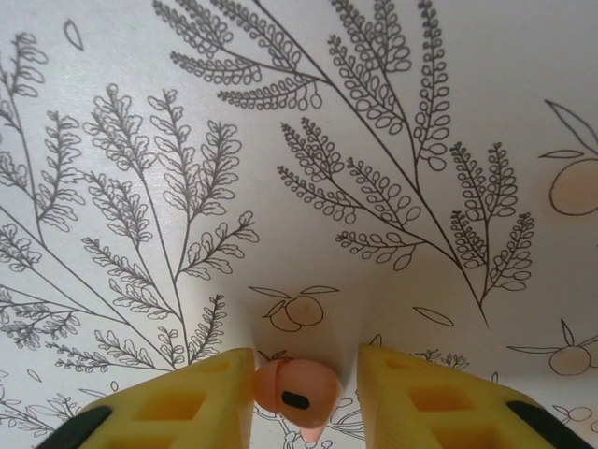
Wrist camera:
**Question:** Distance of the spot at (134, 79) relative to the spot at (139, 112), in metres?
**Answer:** 0.006 metres

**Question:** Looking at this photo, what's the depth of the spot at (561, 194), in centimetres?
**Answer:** 6.7 centimetres

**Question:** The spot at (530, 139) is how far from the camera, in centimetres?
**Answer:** 6.2 centimetres

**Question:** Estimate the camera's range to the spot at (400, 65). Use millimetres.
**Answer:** 58 millimetres

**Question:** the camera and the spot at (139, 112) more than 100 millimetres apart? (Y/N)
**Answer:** N

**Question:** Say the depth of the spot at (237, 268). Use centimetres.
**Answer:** 8.1 centimetres

